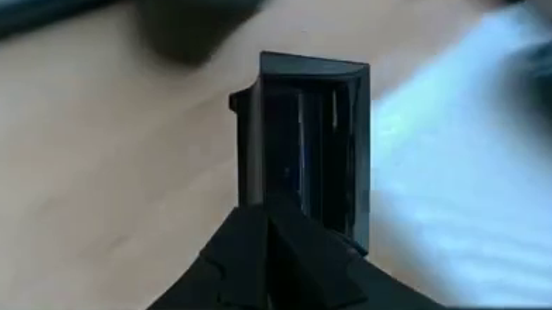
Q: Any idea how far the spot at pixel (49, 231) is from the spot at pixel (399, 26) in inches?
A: around 16.6 in
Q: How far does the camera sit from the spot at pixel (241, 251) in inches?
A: around 3.0 in
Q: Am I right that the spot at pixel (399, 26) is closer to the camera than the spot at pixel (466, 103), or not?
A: no
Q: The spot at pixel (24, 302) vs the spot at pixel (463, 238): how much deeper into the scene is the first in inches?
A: around 1.3 in
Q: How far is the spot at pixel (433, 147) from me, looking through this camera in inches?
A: around 9.1 in
